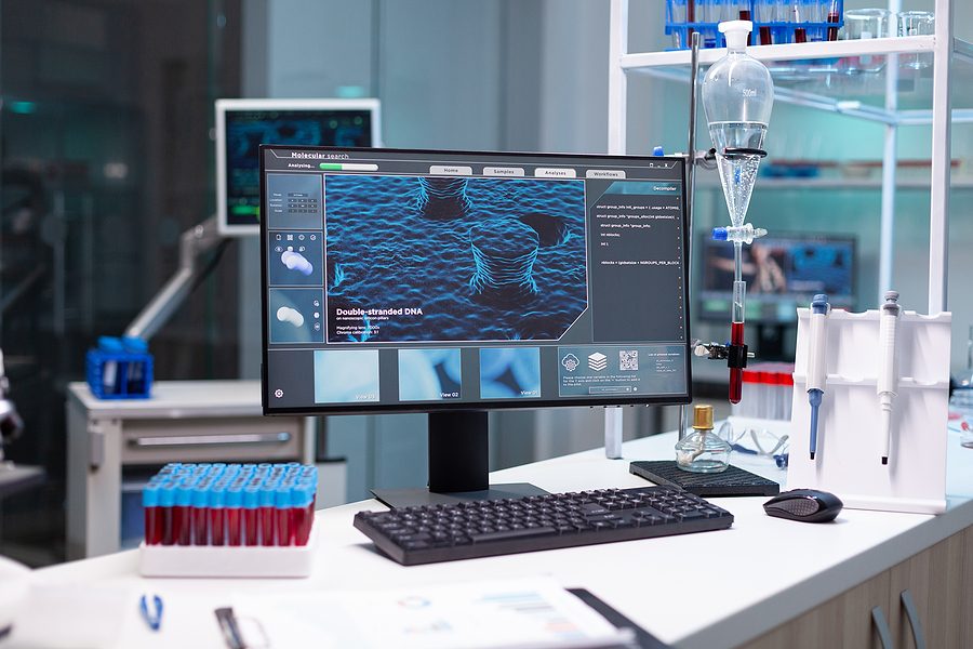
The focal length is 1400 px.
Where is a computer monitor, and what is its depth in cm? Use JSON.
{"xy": [471, 289], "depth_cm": 174.7}
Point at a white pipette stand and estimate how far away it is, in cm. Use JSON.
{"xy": [863, 414], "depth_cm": 177.4}
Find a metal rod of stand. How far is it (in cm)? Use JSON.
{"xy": [692, 184], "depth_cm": 194.4}
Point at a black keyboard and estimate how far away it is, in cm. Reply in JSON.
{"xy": [536, 522], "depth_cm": 159.3}
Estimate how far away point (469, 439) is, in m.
1.785
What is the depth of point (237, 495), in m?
1.466
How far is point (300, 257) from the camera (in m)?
1.693
